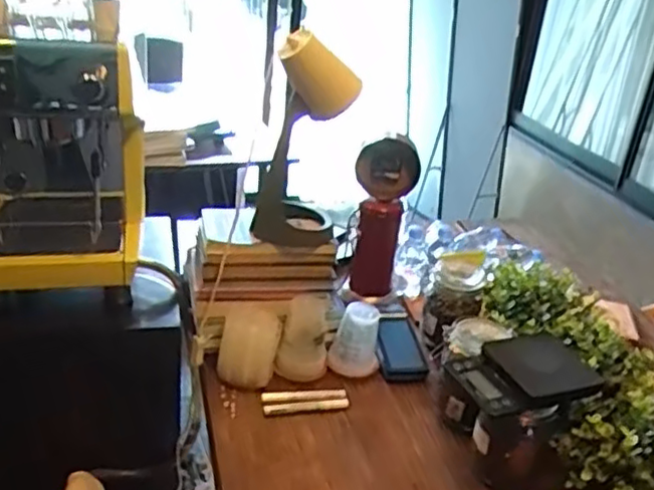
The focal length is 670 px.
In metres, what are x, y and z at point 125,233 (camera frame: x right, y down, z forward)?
(-0.397, -0.023, 1.322)

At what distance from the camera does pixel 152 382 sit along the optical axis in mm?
1330

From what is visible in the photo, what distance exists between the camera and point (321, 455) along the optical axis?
3.377 ft

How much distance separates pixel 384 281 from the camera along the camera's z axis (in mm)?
1448

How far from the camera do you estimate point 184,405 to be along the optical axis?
1.329 meters

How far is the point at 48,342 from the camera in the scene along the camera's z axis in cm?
125.3

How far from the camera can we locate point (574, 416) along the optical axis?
3.265 feet

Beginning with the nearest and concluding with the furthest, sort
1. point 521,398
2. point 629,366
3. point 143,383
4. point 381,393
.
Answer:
point 521,398
point 629,366
point 381,393
point 143,383

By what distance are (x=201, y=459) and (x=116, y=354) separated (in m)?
0.874

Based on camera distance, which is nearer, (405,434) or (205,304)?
(405,434)

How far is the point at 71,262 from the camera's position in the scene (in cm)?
120.8

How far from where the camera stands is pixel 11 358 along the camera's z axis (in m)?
1.253

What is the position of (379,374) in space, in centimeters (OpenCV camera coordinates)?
(9.5, 23.4, 122.4)

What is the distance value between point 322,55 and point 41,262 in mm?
609

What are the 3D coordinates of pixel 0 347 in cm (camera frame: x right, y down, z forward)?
(-60.1, 19.0, 123.6)

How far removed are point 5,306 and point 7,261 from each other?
0.089 metres

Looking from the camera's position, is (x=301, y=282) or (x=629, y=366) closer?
(x=629, y=366)

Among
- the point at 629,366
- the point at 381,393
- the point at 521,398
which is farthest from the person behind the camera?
the point at 381,393

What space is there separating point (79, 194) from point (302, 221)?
1.544ft

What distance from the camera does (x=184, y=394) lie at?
1.349m

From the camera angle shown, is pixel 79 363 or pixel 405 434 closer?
pixel 405 434

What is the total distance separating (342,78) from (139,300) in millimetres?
629

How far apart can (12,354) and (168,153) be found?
1.041 m
